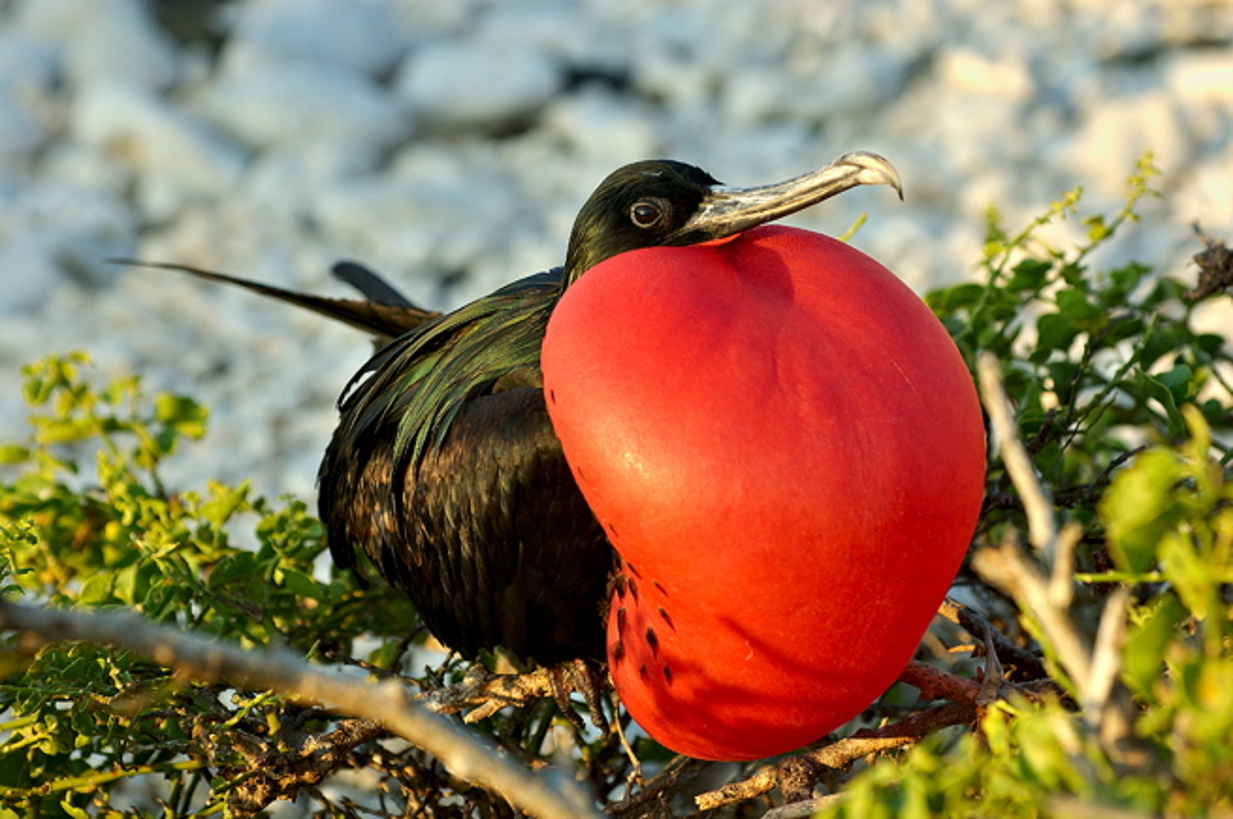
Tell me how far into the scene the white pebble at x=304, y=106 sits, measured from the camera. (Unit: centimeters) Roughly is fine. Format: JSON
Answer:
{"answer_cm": 228}
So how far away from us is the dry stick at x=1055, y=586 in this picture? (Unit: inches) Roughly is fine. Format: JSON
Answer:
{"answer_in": 31}
